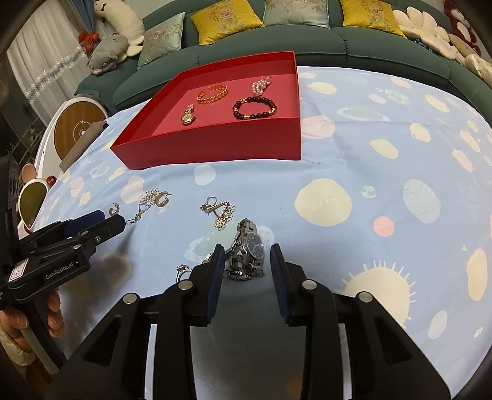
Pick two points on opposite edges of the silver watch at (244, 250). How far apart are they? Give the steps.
Actual span ≈ 4.5 cm
Edges: (243, 280), (246, 218)
Span in pixels = √((246 - 243)² + (280 - 218)²) = 62 px
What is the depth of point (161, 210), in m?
0.181
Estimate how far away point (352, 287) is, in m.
0.103
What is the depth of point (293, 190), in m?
0.156
